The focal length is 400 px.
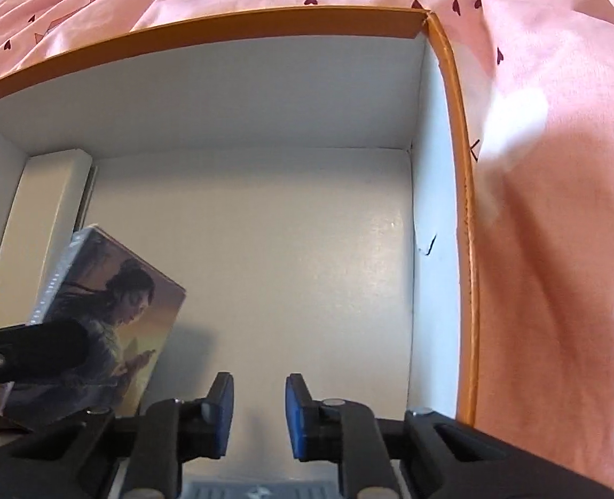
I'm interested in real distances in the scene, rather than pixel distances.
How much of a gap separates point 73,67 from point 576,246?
275 mm

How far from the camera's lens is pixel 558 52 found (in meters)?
0.188

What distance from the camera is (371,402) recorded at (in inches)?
8.09

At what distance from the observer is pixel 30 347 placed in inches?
4.94

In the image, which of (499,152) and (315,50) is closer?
(315,50)

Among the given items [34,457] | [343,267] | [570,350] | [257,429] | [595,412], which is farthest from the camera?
[343,267]

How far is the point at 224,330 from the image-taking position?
22.8 cm

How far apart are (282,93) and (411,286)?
13.0 cm

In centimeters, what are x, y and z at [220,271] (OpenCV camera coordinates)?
(-5.3, 1.3, 24.1)

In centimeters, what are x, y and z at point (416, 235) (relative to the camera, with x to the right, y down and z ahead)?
(6.3, -0.9, 22.3)

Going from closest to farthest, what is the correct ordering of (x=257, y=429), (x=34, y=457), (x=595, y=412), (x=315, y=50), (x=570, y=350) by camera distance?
(x=34, y=457), (x=595, y=412), (x=570, y=350), (x=315, y=50), (x=257, y=429)

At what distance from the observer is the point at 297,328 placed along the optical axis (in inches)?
8.83

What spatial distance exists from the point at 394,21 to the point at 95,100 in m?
0.178

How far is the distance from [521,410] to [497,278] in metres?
0.073

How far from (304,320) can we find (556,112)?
0.189 meters

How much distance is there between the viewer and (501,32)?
0.236m

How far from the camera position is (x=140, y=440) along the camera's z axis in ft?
0.225

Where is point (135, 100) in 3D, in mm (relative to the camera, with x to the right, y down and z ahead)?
(-101, -93, 216)

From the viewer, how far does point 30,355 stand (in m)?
0.125

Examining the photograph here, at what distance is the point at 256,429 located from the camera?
8.11 inches

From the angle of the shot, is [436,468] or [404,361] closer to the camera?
[436,468]

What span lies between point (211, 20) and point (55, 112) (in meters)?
0.136
